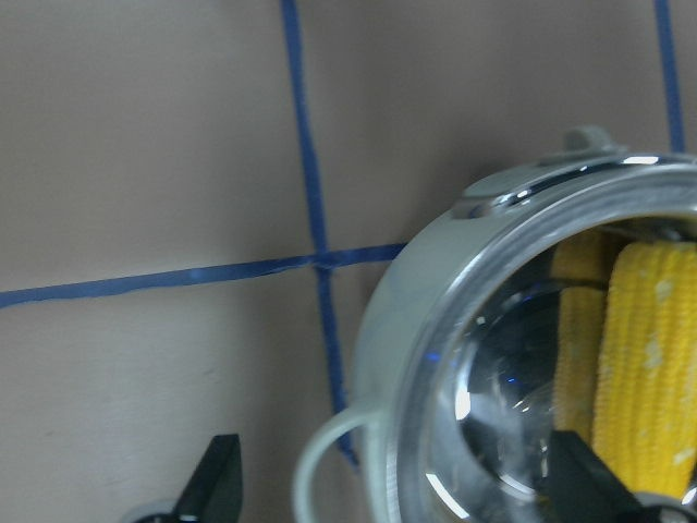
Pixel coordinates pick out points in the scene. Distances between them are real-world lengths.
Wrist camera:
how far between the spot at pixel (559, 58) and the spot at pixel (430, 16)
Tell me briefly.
Roughly 8.7 cm.
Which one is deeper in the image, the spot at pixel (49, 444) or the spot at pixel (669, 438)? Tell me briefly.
The spot at pixel (49, 444), by depth.
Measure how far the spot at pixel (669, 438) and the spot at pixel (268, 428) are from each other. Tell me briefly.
roughly 23.1 cm
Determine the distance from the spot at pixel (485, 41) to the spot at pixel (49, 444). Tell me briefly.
About 37.7 cm, straight-line.
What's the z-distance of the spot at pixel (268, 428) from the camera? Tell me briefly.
Maybe 33.6 cm.
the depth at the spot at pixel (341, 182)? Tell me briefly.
About 32.2 cm from the camera.
